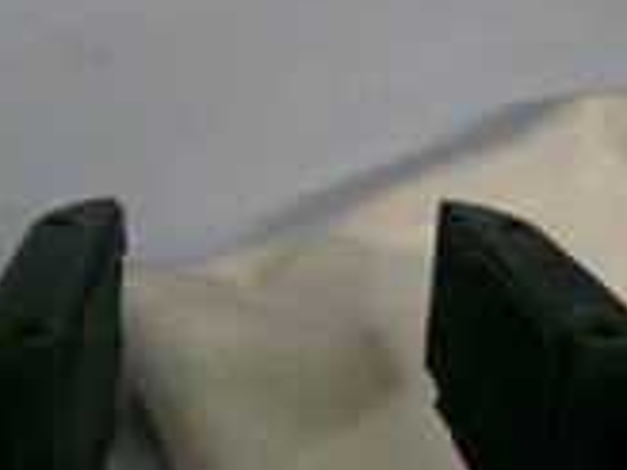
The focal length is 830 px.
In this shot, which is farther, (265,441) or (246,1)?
(246,1)

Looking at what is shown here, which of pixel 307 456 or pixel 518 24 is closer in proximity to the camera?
pixel 307 456

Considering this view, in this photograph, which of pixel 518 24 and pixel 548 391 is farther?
pixel 518 24

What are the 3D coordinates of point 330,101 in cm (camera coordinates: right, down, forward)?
(0.3, -2.5, 15.9)

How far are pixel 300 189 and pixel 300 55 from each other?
0.093ft

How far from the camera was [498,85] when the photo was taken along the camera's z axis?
0.588 feet

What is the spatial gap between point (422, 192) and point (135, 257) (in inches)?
2.22

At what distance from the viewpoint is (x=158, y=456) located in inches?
4.75

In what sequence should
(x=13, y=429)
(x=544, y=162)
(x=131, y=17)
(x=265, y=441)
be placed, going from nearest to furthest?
(x=13, y=429) < (x=265, y=441) < (x=131, y=17) < (x=544, y=162)

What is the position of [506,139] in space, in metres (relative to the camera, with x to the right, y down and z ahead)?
(0.038, -0.019, 0.173)

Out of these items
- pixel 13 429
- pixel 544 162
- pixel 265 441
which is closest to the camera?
pixel 13 429

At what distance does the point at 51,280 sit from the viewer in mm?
82

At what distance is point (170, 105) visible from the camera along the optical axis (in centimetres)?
14.3

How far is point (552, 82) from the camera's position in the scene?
187mm

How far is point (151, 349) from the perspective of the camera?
0.12 m

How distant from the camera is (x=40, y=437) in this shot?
0.234 ft

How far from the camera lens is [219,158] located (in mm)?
143

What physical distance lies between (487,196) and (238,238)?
5.3 centimetres

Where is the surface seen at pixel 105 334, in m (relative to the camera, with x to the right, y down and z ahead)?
(-0.023, 0.011, 0.089)

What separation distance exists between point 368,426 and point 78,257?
6.3 cm

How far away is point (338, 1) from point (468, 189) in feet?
0.15

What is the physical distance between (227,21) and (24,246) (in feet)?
0.26

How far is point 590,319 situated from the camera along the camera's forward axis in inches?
3.07
